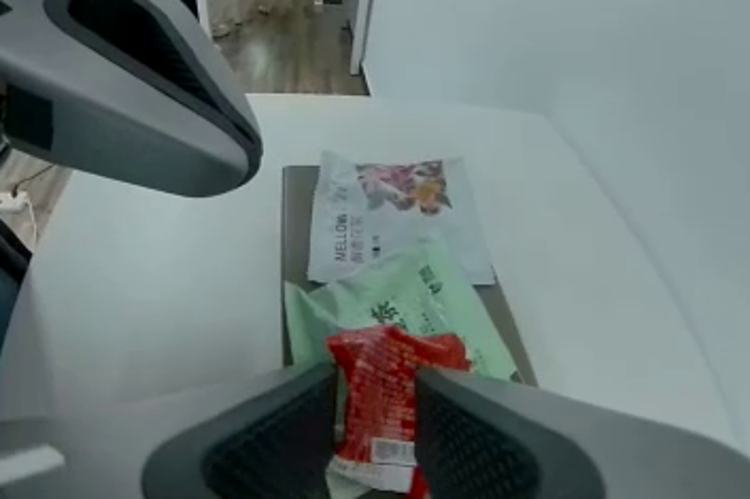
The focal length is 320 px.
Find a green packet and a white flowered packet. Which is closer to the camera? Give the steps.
Green packet: at (400, 304), depth: about 14.3 cm
White flowered packet: at (396, 213), depth: about 17.8 cm
Comparison: 14.3 < 17.8
Closer: green packet
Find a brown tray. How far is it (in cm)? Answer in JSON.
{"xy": [296, 232], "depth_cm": 16.7}
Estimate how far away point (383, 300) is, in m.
0.143
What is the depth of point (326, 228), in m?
0.170
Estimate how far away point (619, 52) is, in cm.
32.7
